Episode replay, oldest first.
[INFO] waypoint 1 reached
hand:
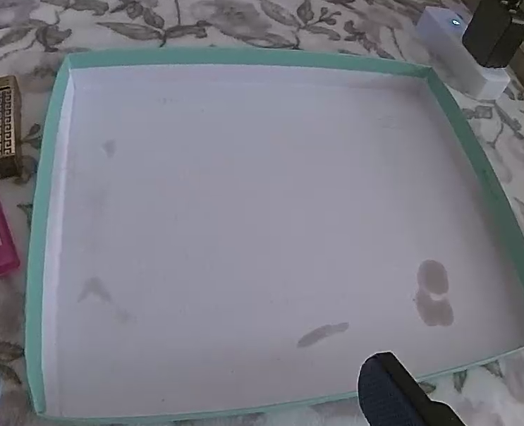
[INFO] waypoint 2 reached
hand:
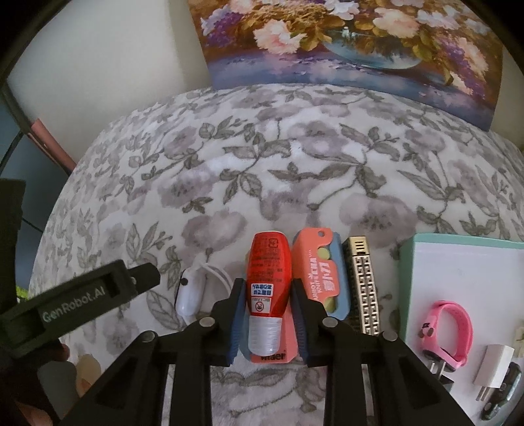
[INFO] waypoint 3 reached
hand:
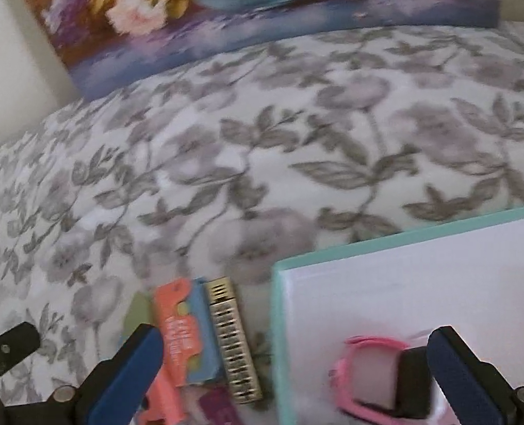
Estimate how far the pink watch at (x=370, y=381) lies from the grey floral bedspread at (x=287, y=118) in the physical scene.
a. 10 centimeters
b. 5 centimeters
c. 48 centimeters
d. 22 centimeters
d
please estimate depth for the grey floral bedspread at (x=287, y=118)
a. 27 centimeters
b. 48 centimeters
a
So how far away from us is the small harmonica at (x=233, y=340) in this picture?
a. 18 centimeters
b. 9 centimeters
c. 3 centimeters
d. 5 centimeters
a
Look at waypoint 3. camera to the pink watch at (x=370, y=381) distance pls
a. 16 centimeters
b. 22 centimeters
a
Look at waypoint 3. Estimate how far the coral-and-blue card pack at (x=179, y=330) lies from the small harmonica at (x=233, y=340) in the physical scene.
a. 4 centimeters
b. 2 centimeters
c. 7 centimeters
a
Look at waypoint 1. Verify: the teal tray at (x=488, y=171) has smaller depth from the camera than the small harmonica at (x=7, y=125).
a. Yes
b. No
b
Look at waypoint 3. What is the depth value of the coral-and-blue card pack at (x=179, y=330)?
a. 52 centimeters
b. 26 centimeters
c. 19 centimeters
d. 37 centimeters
c
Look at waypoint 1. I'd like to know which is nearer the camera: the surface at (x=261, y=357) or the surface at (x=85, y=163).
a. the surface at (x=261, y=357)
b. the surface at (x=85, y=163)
a
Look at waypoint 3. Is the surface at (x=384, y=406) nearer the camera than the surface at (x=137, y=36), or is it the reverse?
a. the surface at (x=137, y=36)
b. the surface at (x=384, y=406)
b
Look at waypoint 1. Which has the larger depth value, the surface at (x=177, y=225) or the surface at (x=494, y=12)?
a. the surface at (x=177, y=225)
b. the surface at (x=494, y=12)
b
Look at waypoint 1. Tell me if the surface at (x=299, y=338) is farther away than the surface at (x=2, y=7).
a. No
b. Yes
a
